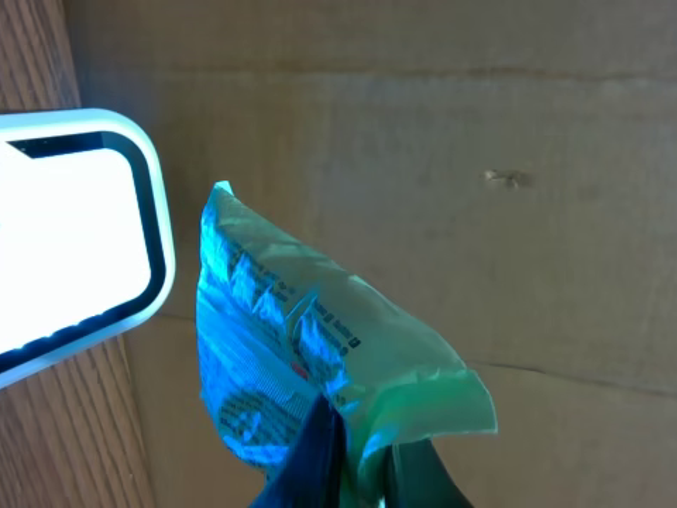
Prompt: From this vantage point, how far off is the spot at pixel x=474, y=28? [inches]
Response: 7.8 inches.

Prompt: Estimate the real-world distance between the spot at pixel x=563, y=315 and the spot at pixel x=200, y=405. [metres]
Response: 0.248 metres.

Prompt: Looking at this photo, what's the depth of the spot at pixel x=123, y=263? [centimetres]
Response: 18.3 centimetres.

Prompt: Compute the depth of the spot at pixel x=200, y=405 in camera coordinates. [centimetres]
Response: 33.0 centimetres.

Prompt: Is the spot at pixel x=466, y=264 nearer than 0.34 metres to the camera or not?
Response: Yes.

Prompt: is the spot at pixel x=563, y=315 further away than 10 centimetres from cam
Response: Yes.

